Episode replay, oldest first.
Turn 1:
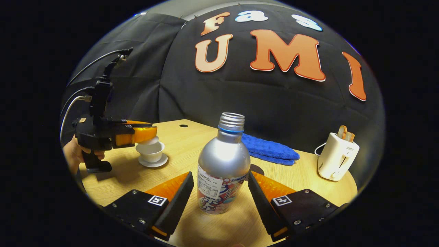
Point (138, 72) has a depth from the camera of 23.5 inches.
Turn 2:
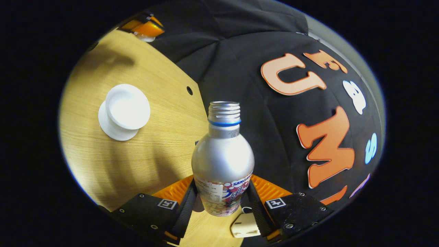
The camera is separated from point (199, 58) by 20.9 inches.
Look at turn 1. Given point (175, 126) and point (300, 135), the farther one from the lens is point (175, 126).
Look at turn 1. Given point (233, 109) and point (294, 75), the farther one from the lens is point (233, 109).
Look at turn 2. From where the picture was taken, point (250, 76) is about 17.7 inches away.
